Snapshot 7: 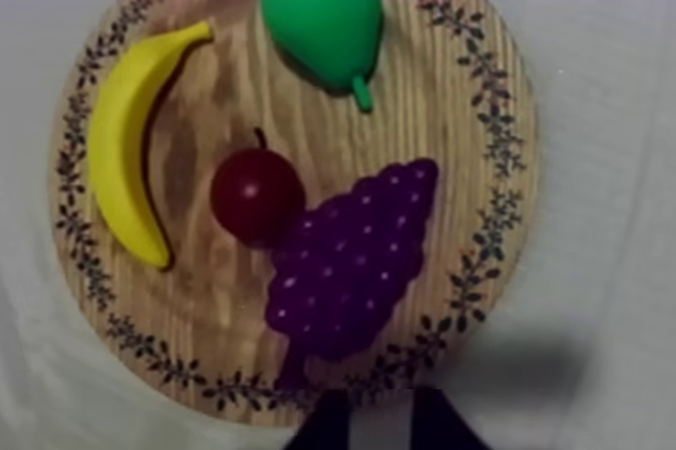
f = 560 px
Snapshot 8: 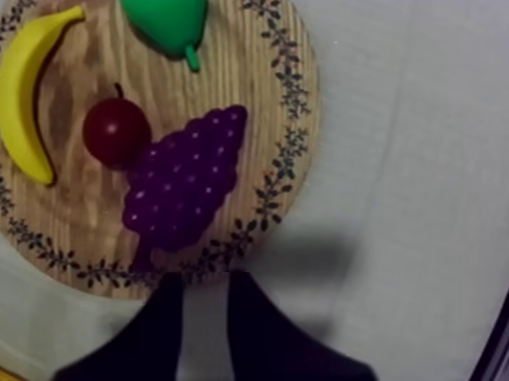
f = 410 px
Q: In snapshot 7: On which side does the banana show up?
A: left
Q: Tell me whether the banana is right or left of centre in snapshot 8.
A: left
